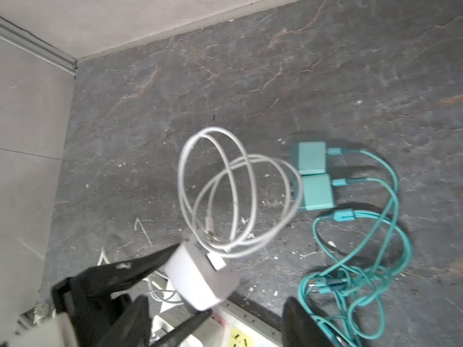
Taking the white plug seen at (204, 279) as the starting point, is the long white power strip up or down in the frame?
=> down
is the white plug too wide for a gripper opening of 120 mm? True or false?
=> False
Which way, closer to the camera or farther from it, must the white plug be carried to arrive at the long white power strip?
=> farther
